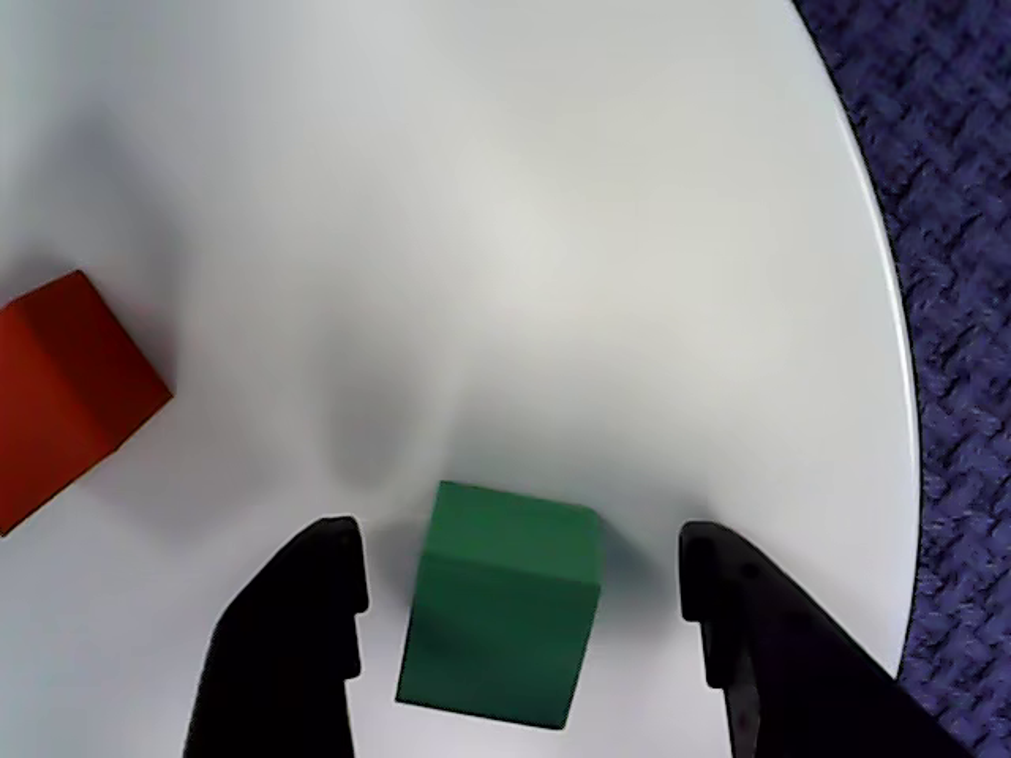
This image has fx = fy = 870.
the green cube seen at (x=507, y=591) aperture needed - 0.8 inches
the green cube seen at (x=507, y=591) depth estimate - 3.7 inches
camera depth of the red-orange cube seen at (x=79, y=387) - 3.3 inches
